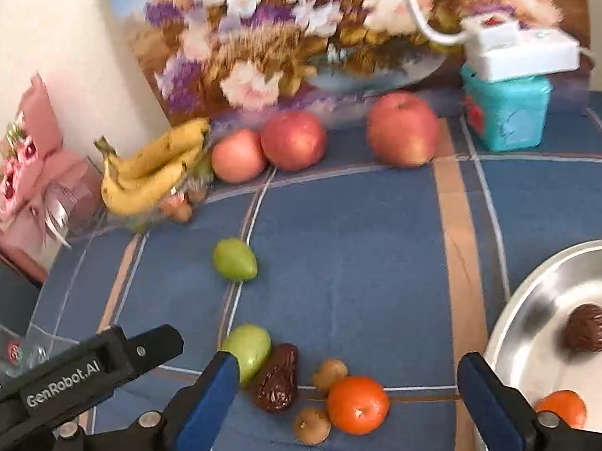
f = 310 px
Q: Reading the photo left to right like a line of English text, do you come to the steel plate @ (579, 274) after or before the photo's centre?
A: after
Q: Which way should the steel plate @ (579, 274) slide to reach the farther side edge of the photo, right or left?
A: left
